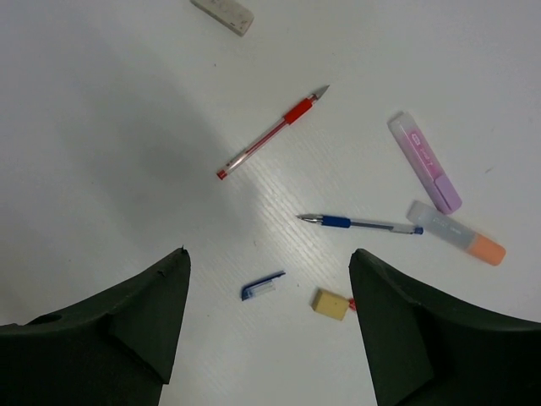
| the beige eraser seen at 331,304 fingertip range | 21.7 cm. |
| remaining stroke from the fingertips to the red pen seen at 305,105 | 20.1 cm. |
| gripper lateral delta to the blue pen seen at 316,219 | Right 4.4 cm. |
| the pink marker seen at 410,139 fingertip range | 25.1 cm. |
